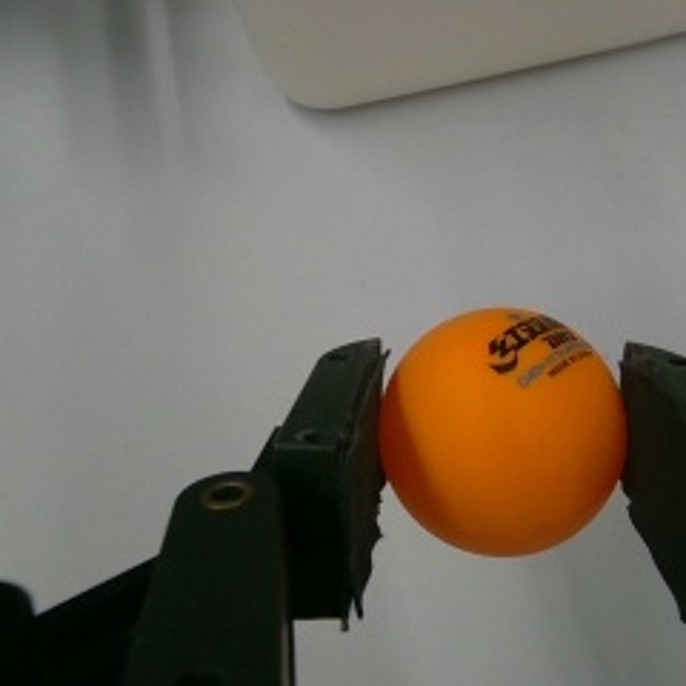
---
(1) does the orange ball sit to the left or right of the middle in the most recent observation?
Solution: right
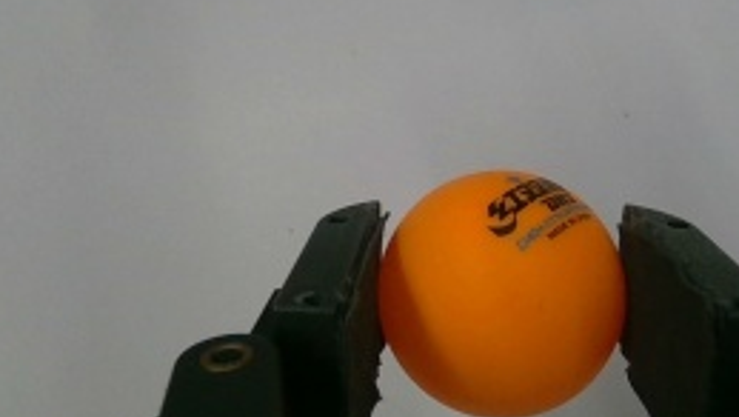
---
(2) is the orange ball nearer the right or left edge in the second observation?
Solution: right
